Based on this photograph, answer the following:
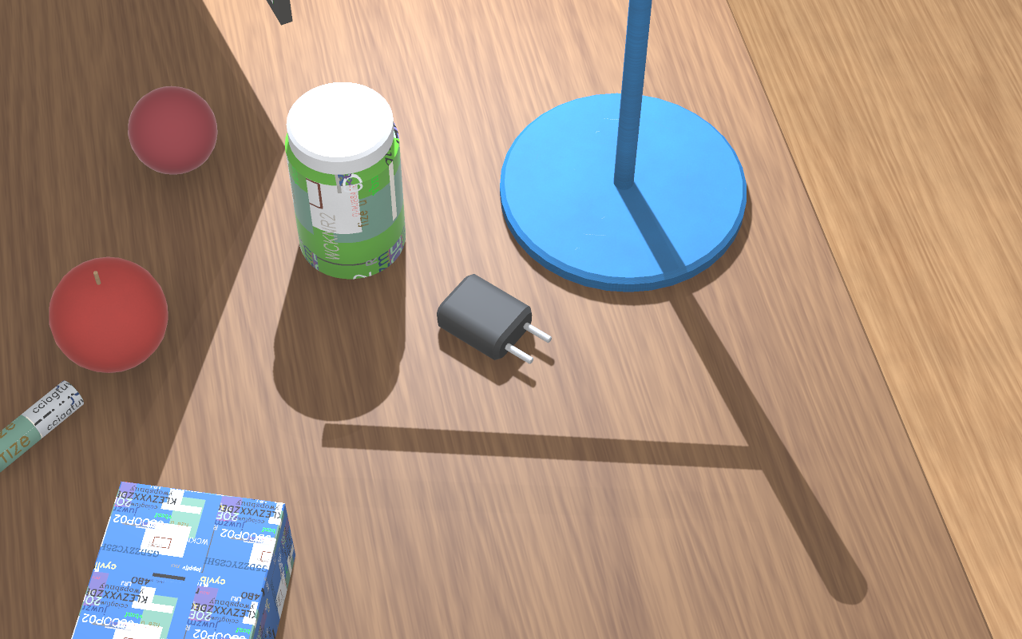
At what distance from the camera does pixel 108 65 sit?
1.19 m

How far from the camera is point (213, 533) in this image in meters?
0.91

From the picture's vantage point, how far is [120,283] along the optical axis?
1004mm

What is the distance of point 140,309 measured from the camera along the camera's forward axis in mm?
1004

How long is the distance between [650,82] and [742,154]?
0.09m

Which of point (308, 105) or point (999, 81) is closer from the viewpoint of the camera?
point (308, 105)

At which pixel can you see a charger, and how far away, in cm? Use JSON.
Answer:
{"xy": [487, 318], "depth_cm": 104.1}

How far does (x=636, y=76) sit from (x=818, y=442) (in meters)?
0.24

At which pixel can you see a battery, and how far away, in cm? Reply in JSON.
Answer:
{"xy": [37, 422], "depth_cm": 100.3}

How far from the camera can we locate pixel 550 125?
1.14 metres

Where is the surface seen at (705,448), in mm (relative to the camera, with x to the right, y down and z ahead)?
(114, 76, 1015)

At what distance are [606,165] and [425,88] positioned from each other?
0.14 metres

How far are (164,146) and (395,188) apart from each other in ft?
0.53

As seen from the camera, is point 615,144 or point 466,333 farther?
point 615,144

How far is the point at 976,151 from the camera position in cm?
217.0

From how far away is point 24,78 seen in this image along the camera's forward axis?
1180 mm

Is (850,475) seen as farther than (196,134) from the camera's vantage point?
No

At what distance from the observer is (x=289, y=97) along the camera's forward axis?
46.15 inches

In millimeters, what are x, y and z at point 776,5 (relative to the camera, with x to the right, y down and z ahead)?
(355, -420, 2316)
